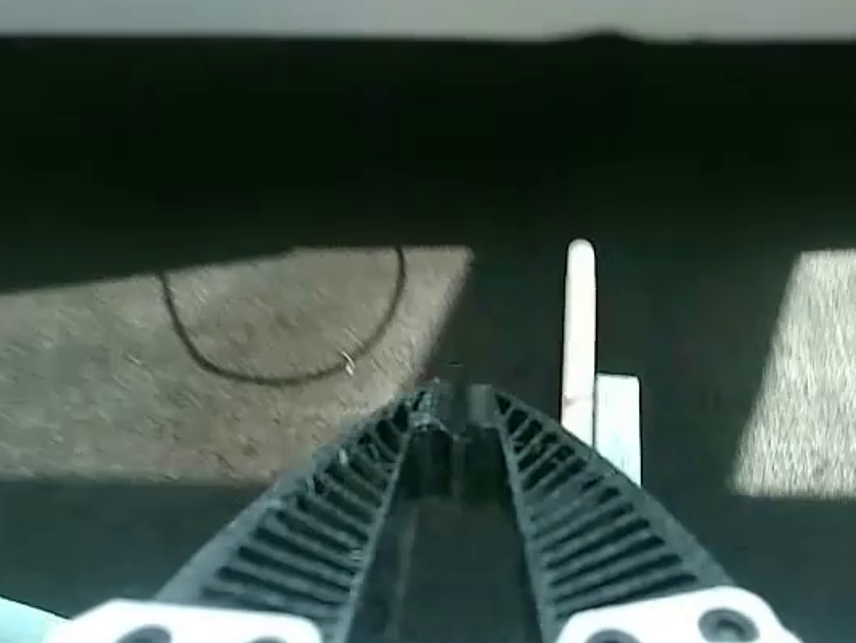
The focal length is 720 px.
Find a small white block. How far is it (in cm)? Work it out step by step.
Pixel: (617, 415)
Endpoints: (595, 430), (639, 430)
Span in the image = 639 - 595 = 44 px
Actual span ~ 1.8 cm
Depth = focal length * actual span / span in the image = 720 * 1.8 / 44 = 29.5 cm
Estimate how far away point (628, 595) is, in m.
0.085
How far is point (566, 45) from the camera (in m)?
0.389
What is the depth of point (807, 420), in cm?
29.4
